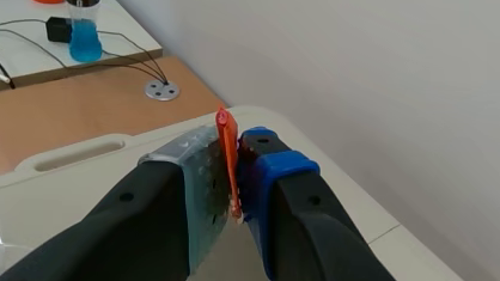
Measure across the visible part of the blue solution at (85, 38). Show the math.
Real size ≈ 8.7 cm
Opposite edges: (85, 20), (85, 61)
Size in the image = 61 - 20 = 41 px
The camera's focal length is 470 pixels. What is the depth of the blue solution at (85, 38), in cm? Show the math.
Depth = focal length * real size / size in the image = 470 * 8.7 / 41 = 99.7 cm
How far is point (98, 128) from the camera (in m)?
0.882
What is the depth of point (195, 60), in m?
1.062
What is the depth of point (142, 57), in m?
1.091
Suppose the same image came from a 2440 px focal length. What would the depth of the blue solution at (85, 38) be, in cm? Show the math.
Depth = focal length * real size / size in the image = 2440 * 8.7 / 41 = 517.8 cm
